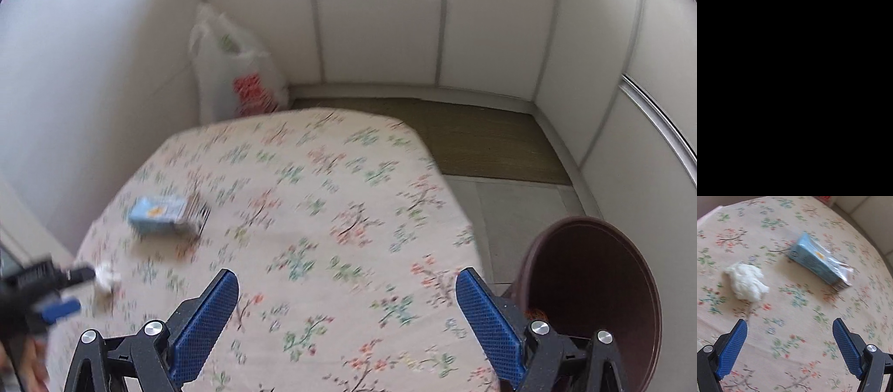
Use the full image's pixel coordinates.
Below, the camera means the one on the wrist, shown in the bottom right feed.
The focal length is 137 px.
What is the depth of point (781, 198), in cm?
27.7
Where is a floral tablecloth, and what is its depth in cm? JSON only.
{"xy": [792, 361], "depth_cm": 17.6}
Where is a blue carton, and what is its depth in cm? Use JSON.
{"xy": [816, 262], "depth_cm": 21.3}
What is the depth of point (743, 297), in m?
0.161
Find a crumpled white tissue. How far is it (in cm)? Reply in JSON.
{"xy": [748, 281], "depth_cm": 15.8}
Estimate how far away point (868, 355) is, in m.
0.063
